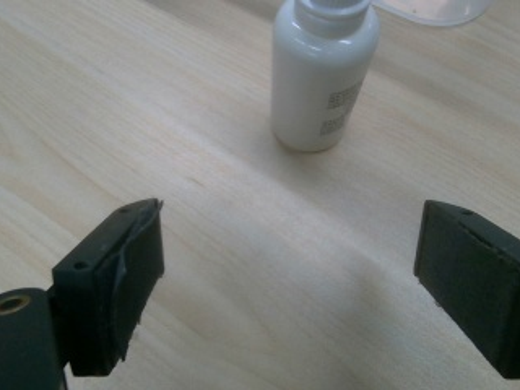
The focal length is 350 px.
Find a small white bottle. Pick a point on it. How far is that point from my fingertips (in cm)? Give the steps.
Where the fingertips would meet: pixel (284, 215), depth ~ 11.2 cm
Small white bottle: pixel (324, 28), depth ~ 8.9 cm
Forward = object depth - fingertip depth = 8.9 - 11.2 = -2.3 cm
Right of the fingertips ~ 0.8 cm
Down from the fingertips ~ -4.9 cm
Straight-line distance = sqrt(forward**2 + right**2 + down**2) = sqrt((-2.3)**2 + 0.8**2 + (-4.9)**2) = 5.5 cm
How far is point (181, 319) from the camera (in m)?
0.117
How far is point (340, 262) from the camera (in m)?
0.124
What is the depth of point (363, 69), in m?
0.101
